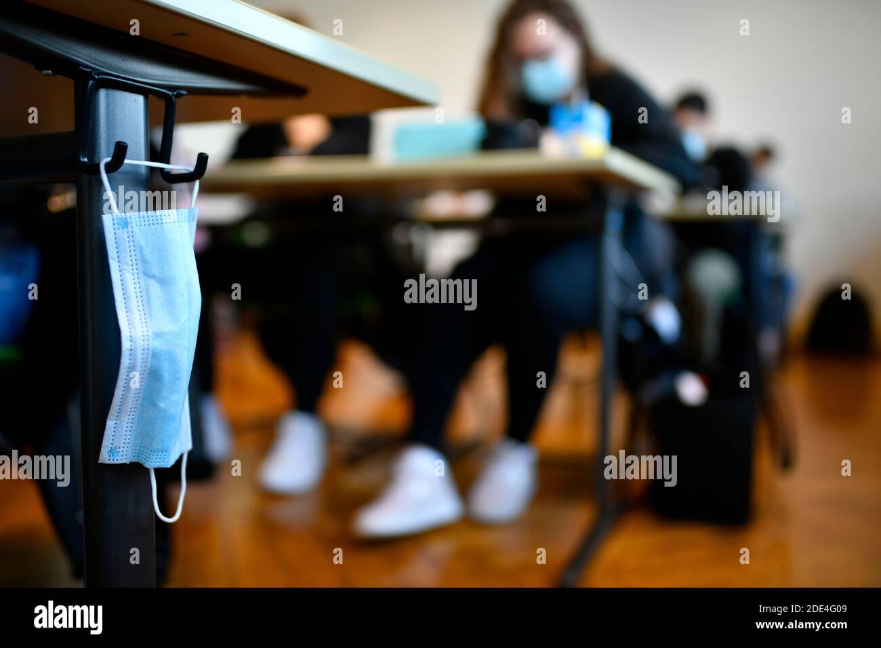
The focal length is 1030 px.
Question: Identify whichever of the white shoe at x=413, y=497 and pixel x=215, y=282 lies farther from the camera.
Answer: pixel x=215, y=282

Question: Can you measure the white shoe at x=413, y=497 to pixel x=176, y=341, in meters? No need to be exact.
Answer: 1.0

Question: whether pixel x=37, y=304 is farther from the viewer than pixel x=552, y=274
True or false?
Answer: false

Question: How far away from the viewer does pixel x=176, y=341 sit, in meters? No need to be exact.
Answer: 1.5

